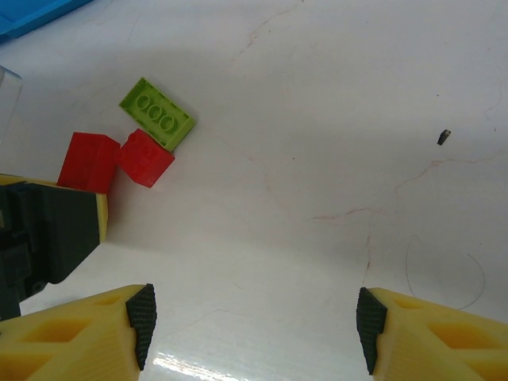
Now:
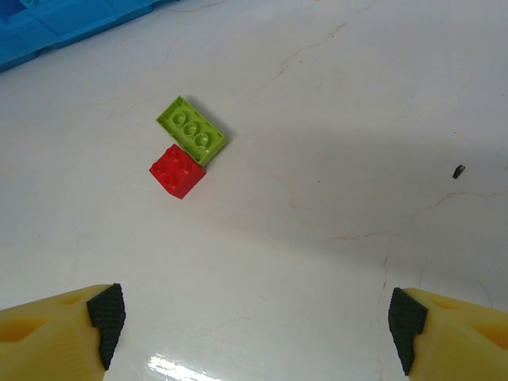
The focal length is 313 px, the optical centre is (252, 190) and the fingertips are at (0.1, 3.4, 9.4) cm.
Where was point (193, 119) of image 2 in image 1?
[157, 101]
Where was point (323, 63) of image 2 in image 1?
[294, 30]
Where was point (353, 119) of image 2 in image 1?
[329, 89]
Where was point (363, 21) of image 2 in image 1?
out of view
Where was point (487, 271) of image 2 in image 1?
[479, 244]
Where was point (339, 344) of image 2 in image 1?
[321, 334]
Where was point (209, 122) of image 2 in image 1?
[175, 103]
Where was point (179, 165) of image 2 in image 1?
[145, 151]
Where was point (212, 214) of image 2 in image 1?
[183, 201]
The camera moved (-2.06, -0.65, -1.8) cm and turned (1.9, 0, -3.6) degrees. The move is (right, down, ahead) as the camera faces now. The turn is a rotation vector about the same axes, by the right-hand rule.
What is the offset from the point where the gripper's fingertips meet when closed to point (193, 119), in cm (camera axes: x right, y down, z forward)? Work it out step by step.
Match in image 1: (157, 101)
Lens distortion: small
With the camera's turn undone = (157, 101) rotated by (-1.9, 0, 3.6) degrees = (163, 106)
Disparity in x = 163 - 193 = -30 px
Pixels from centre = 163 - 252 = -89 px
Depth = (focal length × move right - pixels from centre × move ahead) / disparity = (313 × (-2.06) - (-89) × (-1.8)) / (-30) = (-644.78 - 160.2) / (-30) = -804.98 / (-30) = 26.8 cm
Right of the camera = (x - centre x) × depth / focal length = (193 - 252) × 26.8 / 313 = -5.1 cm
Down from the camera = (y - centre y) × depth / focal length = (119 - 190) × 26.8 / 313 = -6.1 cm
From the fingertips = (right, down, depth) - fingertips = (-5.1, -6.1, 26.8) - (0.1, 3.4, 9.4) = (-5.2, -9.5, 17.4) cm
Between the fingers? no
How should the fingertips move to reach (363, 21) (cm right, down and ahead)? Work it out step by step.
Match in image 1: out of view, so can't triangulate
Depth by eye ≈ 26.4 cm
Right of the camera ≈ 9.5 cm
Down from the camera ≈ -14.4 cm
From the fingertips = (right, down, depth) - fingertips = (9.5, -14.4, 26.4) - (0.1, 3.4, 9.4) = (9.4, -17.8, 17.0) cm
Between the fingers? no
